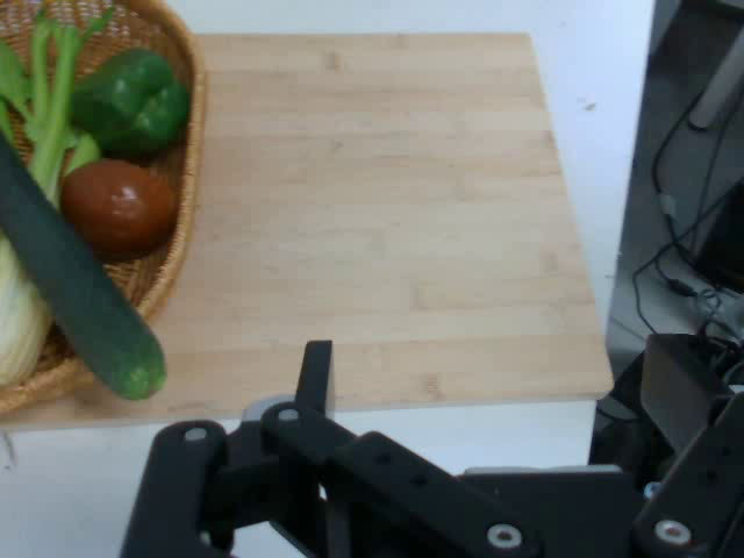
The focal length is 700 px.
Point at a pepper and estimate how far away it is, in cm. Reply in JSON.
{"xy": [131, 102], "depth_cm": 49.0}
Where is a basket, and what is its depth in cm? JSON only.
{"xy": [176, 250], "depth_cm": 44.9}
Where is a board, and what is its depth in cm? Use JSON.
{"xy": [384, 222], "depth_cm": 56.1}
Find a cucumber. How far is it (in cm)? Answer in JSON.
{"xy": [76, 291], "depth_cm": 39.4}
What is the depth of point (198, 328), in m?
0.507
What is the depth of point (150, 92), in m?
0.498
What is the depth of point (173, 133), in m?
0.513
